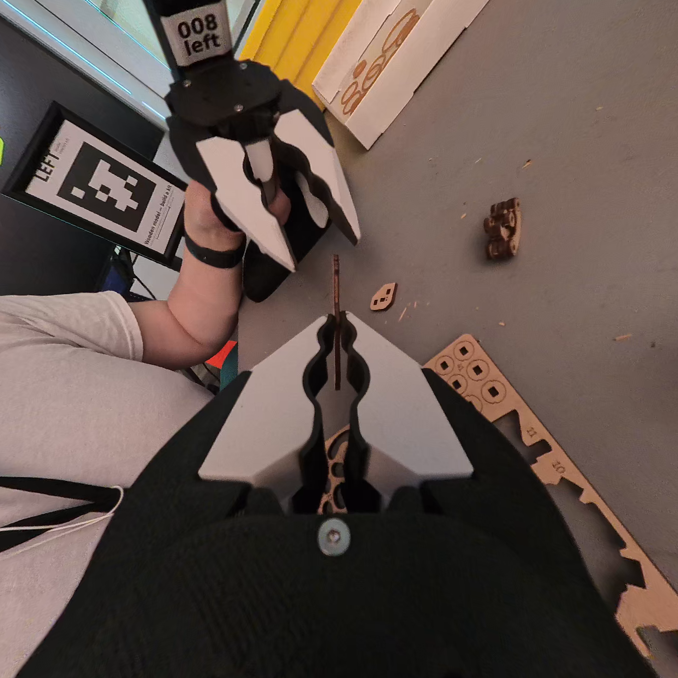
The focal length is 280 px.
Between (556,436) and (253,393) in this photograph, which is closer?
(253,393)

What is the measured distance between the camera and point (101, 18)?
70.65 inches

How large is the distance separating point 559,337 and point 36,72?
5.267 ft

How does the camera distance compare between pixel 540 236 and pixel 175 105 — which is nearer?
pixel 540 236

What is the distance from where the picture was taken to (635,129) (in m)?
0.123

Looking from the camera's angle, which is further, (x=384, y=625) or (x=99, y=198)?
(x=99, y=198)

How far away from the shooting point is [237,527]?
0.052 m

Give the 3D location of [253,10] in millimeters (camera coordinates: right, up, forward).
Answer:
(-575, 2203, 1909)

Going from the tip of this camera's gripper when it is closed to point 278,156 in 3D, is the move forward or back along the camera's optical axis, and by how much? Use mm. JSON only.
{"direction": "forward", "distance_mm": 39}

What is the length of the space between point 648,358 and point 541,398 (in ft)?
0.115

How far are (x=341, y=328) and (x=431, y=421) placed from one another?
0.232 ft

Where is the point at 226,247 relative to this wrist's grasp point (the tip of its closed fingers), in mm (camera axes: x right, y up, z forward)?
(-119, 85, 152)

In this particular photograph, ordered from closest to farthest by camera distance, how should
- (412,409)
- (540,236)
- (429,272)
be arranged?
(412,409) → (540,236) → (429,272)

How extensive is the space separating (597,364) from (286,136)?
0.675ft

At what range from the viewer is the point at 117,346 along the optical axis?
355mm

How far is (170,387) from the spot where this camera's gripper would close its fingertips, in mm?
279

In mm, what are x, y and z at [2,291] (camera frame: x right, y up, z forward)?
(-1424, 199, 1203)

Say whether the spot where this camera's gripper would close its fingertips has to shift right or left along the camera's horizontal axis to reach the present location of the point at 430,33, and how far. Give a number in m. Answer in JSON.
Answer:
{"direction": "right", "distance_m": 0.074}

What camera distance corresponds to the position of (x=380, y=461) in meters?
0.068

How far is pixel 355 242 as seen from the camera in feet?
0.570

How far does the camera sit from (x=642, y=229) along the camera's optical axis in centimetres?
11.1

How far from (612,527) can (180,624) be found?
125 mm

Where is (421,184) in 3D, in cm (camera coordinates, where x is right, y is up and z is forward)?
(6.1, 11.4, 21.1)

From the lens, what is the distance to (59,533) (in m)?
0.212

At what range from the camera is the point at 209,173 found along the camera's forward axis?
0.171 meters

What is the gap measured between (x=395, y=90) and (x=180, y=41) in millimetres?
167

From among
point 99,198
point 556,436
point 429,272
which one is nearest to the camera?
point 556,436
